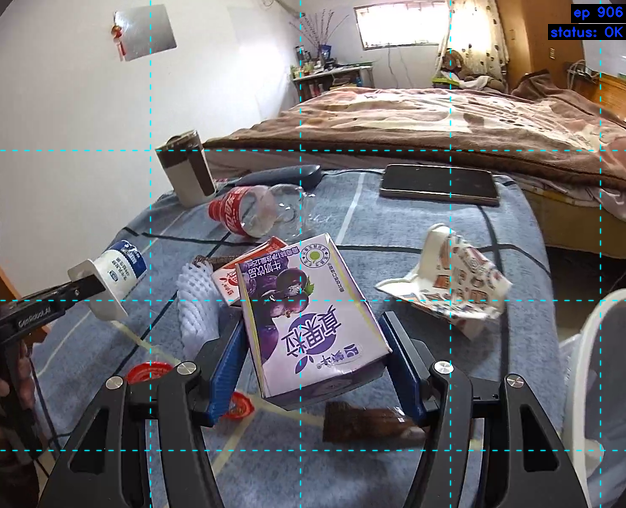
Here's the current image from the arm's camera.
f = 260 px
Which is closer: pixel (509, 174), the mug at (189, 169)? The mug at (189, 169).
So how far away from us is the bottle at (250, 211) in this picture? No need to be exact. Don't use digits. Eleven inches.
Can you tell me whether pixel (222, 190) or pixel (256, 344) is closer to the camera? Pixel (256, 344).
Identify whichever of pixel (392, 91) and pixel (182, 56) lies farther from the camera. Pixel (392, 91).
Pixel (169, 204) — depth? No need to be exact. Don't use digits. Eighteen inches.
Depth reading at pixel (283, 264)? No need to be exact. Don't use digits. Five inches.
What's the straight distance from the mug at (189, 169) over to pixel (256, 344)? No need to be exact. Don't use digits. Sixteen inches.
